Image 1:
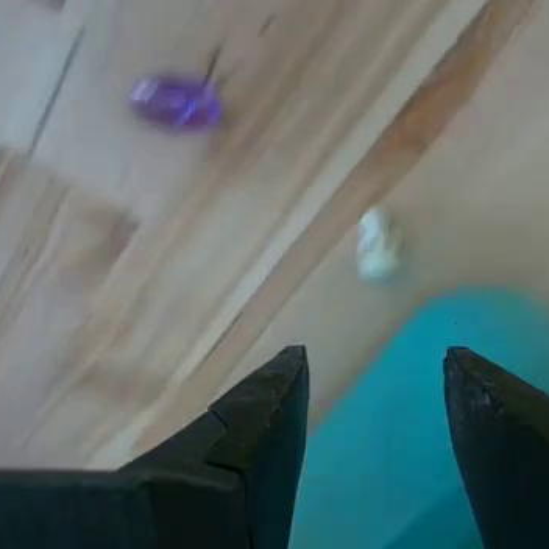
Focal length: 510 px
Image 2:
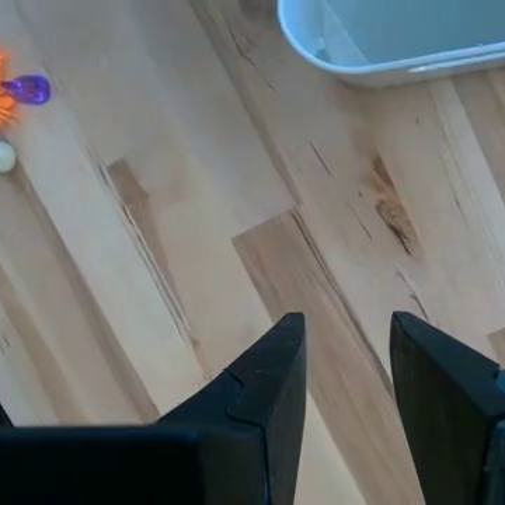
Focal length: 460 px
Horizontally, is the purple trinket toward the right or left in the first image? left
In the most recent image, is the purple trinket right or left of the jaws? left
